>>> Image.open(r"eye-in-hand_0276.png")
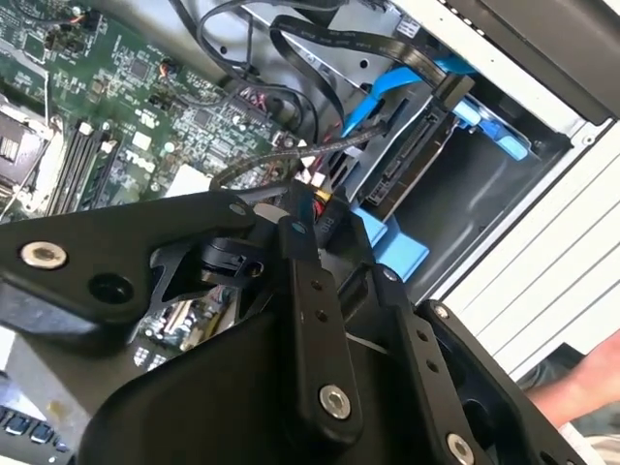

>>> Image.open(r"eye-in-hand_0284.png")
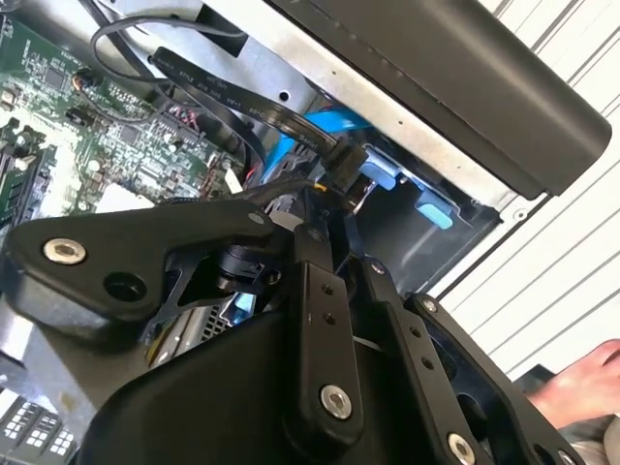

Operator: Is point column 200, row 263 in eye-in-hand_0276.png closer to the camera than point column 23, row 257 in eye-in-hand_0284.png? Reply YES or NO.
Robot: NO.
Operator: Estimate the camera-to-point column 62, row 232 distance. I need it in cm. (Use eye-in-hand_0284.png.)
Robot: Approximately 7.2 cm.
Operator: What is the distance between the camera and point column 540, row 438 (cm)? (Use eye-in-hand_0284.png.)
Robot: Approximately 8.3 cm.
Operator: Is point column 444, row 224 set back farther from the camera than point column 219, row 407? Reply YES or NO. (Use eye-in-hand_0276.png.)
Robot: YES.
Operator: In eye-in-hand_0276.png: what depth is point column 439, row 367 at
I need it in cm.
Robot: Approximately 8.6 cm.
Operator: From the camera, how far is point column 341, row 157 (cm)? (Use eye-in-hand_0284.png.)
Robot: Approximately 12.2 cm.
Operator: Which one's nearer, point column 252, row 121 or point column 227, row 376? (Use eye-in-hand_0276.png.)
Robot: Point column 227, row 376.
